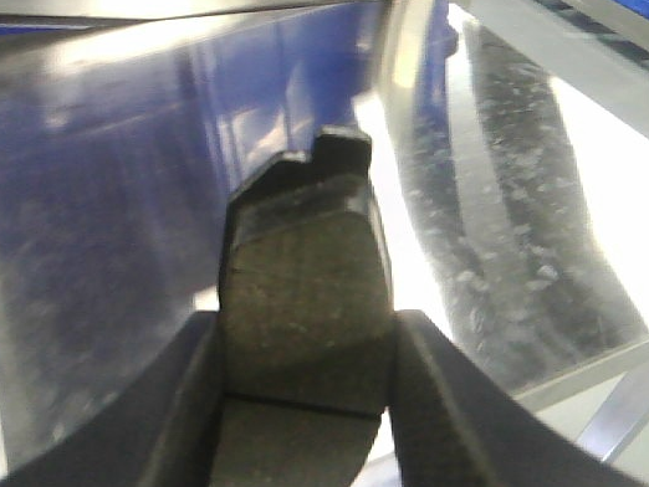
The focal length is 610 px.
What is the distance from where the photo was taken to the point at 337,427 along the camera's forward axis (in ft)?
0.386

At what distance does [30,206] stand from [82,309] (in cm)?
10.8

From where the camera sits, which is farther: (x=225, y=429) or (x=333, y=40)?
(x=333, y=40)

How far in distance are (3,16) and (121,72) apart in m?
0.142

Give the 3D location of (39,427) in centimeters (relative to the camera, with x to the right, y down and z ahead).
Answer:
(-14.7, 9.4, 32.1)

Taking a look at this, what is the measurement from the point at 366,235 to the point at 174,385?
38mm

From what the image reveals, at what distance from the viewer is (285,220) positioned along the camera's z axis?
10.3 centimetres

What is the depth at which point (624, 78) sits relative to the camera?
8.511 ft

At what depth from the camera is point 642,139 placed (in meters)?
0.608

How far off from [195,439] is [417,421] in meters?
0.033

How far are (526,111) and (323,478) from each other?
58.2cm

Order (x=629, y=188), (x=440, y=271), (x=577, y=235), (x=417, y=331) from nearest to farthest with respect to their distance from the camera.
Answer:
1. (x=417, y=331)
2. (x=440, y=271)
3. (x=577, y=235)
4. (x=629, y=188)

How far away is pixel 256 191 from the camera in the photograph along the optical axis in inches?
4.35

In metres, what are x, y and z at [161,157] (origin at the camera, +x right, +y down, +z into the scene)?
(-0.134, -0.071, 0.495)

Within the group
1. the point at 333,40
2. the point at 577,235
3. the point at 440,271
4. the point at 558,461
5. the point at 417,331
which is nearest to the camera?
the point at 558,461

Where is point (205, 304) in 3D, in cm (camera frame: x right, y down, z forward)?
(-7.5, 3.9, 38.7)

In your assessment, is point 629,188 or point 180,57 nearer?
point 629,188

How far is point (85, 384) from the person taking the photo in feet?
1.116

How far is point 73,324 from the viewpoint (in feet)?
1.202

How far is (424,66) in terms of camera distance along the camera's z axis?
2.242 feet

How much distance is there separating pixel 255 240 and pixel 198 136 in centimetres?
44.3

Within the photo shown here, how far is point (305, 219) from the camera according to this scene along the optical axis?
10.2 cm

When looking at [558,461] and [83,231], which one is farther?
[83,231]
